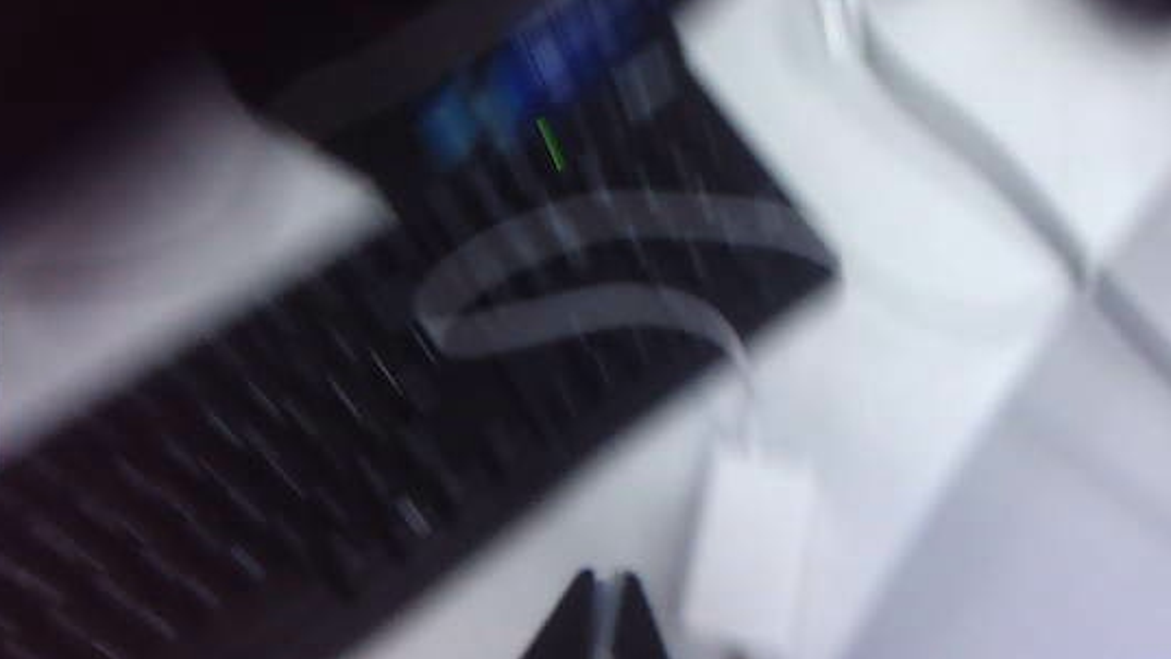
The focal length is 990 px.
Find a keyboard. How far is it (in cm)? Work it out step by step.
Pixel: (212, 529)
Edge pixels: (277, 297), (464, 555)
Size in pixels = sqrt((464 - 277)^2 + (555 - 297)^2) = 319 px
Physical size: about 13.5 cm
Depth = focal length * physical size / size in pixels = 990 * 13.5 / 319 = 41.9 cm
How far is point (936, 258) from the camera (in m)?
0.450
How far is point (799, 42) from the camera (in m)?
0.505
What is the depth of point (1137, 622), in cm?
40.1
